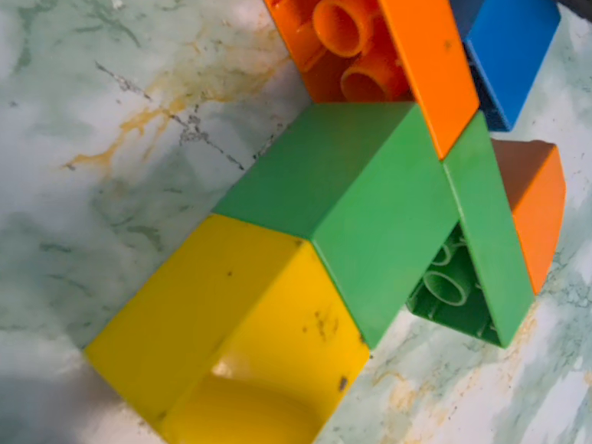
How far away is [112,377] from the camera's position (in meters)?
0.091

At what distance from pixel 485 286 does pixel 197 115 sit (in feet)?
0.273

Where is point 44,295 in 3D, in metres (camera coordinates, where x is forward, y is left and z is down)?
(0.092, 0.047, 0.013)

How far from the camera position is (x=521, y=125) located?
0.698 ft

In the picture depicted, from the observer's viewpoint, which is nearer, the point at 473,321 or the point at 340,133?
the point at 340,133

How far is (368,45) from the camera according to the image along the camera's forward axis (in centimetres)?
11.2

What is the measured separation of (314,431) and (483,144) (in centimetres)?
7.4

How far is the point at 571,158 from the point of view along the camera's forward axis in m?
0.250

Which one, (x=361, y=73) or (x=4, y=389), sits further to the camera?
(x=361, y=73)

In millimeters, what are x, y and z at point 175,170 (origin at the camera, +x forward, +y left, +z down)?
(108, 26, -11)

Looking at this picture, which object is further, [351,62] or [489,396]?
[489,396]

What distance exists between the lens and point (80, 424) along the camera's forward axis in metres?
0.101

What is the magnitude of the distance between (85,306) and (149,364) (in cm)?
1.9

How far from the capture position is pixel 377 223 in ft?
0.354

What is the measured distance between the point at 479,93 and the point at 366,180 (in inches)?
1.73

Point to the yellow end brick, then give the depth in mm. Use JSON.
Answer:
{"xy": [231, 337], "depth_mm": 87}

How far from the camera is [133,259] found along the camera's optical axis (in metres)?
0.104

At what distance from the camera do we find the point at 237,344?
8.8 centimetres
